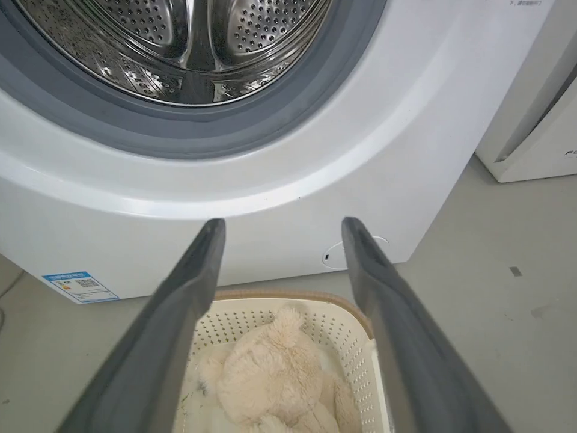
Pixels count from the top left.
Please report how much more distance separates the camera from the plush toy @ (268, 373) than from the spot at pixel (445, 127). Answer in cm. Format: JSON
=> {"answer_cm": 4.6}
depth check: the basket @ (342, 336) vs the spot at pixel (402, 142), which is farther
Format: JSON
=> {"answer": "basket @ (342, 336)"}
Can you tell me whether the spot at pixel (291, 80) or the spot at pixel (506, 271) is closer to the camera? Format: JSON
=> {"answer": "spot at pixel (291, 80)"}
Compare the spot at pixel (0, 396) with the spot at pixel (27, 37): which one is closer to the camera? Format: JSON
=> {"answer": "spot at pixel (27, 37)"}
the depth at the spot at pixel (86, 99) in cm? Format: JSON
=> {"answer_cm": 28.8}
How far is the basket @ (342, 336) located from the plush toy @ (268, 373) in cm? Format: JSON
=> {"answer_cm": 11.1}
